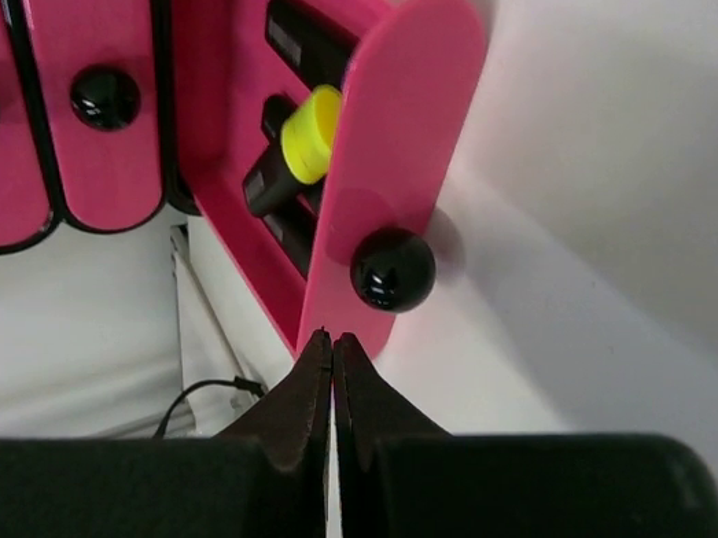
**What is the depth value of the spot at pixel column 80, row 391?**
78.7 centimeters

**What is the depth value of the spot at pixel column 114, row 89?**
23.7 centimeters

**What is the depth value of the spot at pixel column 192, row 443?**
3.4 centimeters

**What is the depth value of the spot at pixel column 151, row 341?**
78.9 centimeters

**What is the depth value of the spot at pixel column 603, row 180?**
13.9 centimeters

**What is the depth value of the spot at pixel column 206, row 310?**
56.5 centimeters

